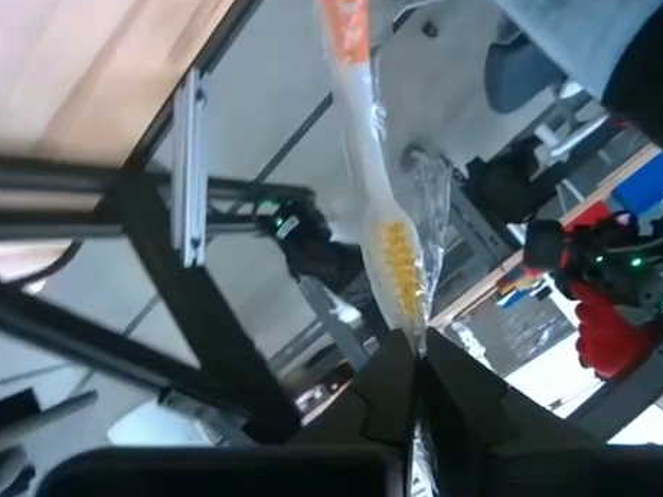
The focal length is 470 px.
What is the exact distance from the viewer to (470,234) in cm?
286.8

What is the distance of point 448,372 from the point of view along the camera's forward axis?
79mm

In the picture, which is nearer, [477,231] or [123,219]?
[123,219]

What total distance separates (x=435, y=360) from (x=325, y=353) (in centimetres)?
370.4

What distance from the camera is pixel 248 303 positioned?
332.2 centimetres

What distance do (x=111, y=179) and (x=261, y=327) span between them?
339.4 centimetres

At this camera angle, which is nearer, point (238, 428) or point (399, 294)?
point (399, 294)

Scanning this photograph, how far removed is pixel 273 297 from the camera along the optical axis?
11.230 ft

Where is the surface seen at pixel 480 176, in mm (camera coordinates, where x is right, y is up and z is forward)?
(936, 449, 2846)

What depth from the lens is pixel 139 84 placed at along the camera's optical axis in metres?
0.35

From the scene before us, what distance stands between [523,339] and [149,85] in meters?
4.53

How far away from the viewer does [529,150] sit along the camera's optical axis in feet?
9.01

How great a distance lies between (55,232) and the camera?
39.8 cm

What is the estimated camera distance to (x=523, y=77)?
153.3cm

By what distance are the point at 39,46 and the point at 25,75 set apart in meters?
0.02

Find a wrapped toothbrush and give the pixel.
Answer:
(392, 251)

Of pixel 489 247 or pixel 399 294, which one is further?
pixel 489 247

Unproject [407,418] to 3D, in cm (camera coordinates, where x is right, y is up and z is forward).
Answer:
(1.1, -2.4, 6.4)
